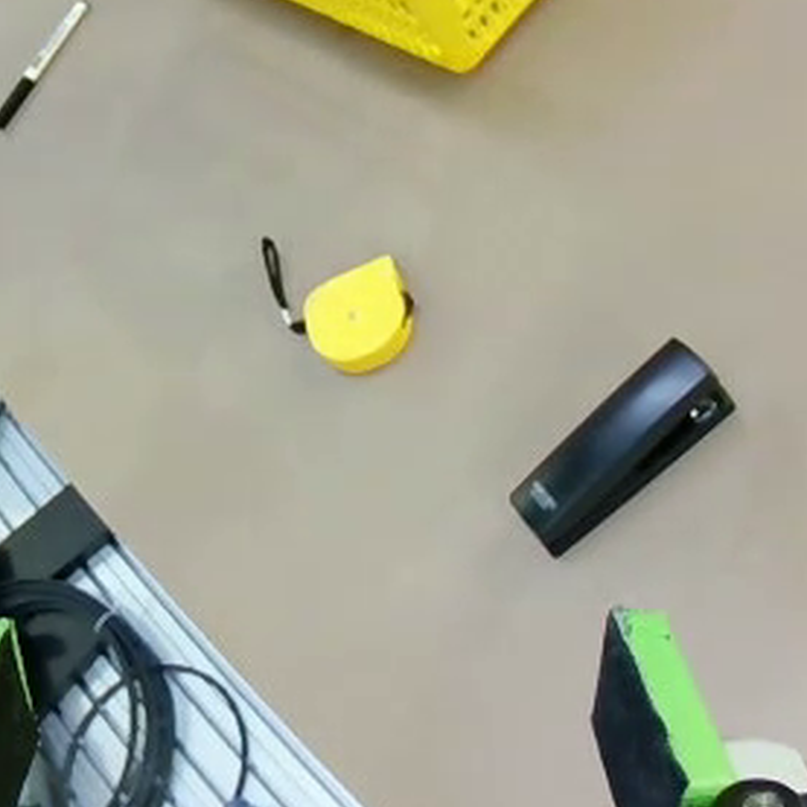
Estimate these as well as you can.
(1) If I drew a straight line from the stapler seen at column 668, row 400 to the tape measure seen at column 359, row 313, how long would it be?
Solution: ~19.0 centimeters
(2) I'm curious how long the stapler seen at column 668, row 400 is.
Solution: ~11.2 centimeters
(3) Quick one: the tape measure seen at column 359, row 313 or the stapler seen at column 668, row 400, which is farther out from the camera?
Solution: the tape measure
